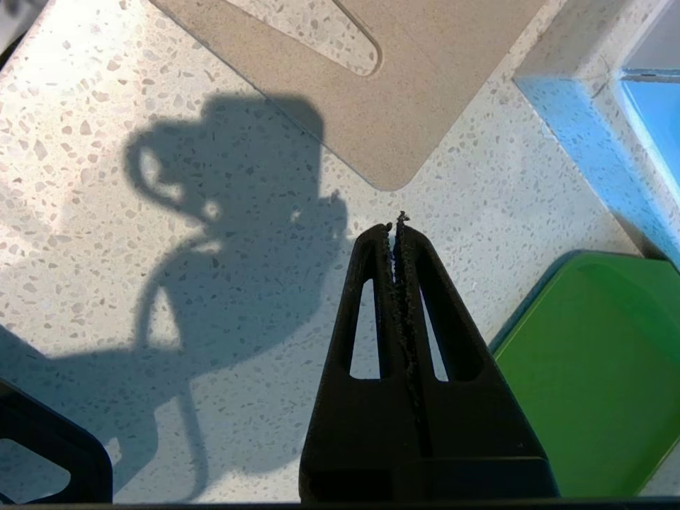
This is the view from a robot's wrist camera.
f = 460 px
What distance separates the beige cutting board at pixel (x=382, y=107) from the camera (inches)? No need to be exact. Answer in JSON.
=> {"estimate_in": 8}
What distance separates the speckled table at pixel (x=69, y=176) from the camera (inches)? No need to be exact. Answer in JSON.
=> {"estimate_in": 7}
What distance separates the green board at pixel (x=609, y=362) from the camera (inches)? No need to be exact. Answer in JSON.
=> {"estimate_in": 14}
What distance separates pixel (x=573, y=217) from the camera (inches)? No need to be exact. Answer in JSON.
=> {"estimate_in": 12}
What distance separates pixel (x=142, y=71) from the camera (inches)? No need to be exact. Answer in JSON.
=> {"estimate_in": 7}
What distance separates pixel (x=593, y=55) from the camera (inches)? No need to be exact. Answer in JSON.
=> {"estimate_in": 8}
